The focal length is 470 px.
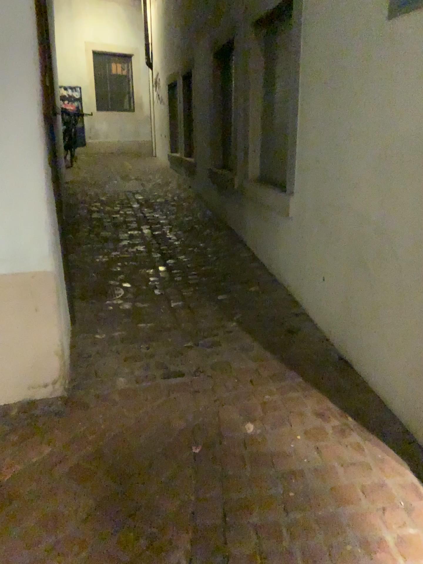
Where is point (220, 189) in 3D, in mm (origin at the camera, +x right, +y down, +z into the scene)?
(101, -901, 4891)

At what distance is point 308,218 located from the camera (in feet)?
9.06

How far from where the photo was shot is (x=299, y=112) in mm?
2773

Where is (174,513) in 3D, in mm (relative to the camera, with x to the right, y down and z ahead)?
(-120, 778, 1536)

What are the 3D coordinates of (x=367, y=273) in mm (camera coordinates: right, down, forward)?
(710, -12, 2115)

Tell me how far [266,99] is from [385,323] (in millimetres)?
2068

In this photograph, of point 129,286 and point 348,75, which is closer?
point 348,75

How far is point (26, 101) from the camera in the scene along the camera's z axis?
1.78 meters

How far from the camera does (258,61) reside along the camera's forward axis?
356 cm

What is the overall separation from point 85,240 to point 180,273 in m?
1.21

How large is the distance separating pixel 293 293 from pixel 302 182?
73 cm

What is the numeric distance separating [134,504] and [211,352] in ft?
3.42

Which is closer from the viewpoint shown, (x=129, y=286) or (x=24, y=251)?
(x=24, y=251)

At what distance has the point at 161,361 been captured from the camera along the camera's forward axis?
241cm

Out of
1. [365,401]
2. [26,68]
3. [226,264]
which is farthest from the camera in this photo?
[226,264]

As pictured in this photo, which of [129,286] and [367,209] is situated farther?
[129,286]

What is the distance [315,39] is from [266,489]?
2193 mm

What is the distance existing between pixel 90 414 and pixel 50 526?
549 millimetres

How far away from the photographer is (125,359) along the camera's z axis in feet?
7.88

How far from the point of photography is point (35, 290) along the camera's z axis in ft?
6.34

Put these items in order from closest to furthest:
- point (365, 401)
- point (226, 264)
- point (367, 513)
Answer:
point (367, 513)
point (365, 401)
point (226, 264)

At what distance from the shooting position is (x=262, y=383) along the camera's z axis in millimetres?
2229

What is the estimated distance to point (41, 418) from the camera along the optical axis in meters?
1.90
